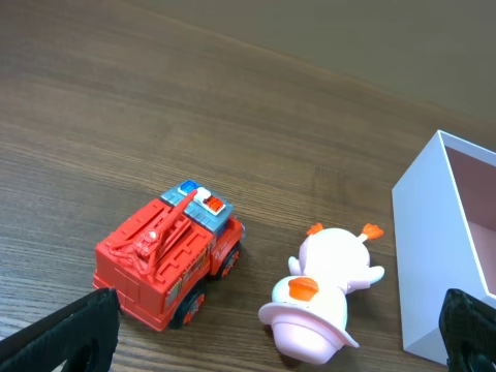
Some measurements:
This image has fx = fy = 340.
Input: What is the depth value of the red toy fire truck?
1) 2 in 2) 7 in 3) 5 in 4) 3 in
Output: 2) 7 in
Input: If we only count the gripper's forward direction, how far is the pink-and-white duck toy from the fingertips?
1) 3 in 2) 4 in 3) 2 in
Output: 1) 3 in
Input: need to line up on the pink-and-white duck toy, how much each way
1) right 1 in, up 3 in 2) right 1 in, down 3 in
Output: 2) right 1 in, down 3 in
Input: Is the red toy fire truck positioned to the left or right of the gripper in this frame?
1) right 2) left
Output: 2) left
